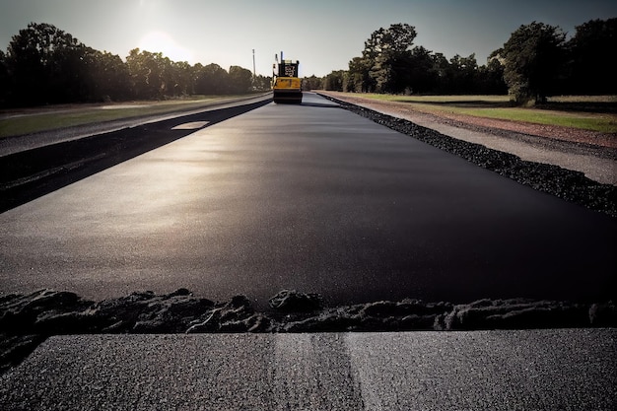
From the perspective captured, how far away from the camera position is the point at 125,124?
19172 millimetres

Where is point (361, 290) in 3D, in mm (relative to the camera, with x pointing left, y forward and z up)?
(-509, 3605, -818)

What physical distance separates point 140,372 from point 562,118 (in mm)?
26105

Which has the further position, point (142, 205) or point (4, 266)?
point (142, 205)

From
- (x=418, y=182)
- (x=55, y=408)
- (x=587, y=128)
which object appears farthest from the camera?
(x=587, y=128)

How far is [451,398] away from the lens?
2.23 metres

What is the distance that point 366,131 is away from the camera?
17.2 metres

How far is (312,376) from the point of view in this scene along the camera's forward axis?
243cm

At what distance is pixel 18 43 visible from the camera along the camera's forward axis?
4803cm

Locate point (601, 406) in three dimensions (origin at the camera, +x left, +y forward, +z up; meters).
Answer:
(-1.71, 2.18, -1.18)

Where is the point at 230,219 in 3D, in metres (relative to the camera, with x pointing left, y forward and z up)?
(1.17, 5.57, -0.21)

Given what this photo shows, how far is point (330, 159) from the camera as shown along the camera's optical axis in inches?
408

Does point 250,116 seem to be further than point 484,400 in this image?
Yes

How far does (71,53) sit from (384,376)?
63.0 metres

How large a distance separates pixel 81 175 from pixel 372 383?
8.30m

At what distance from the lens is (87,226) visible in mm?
5254

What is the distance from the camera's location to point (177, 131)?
1712cm

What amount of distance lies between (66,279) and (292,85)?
38447mm

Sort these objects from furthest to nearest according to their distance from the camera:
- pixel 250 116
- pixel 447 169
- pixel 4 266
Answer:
1. pixel 250 116
2. pixel 447 169
3. pixel 4 266

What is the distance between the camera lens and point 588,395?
2.27 meters

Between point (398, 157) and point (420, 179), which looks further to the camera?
point (398, 157)

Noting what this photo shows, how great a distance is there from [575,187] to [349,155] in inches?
220

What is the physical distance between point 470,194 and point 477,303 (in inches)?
160
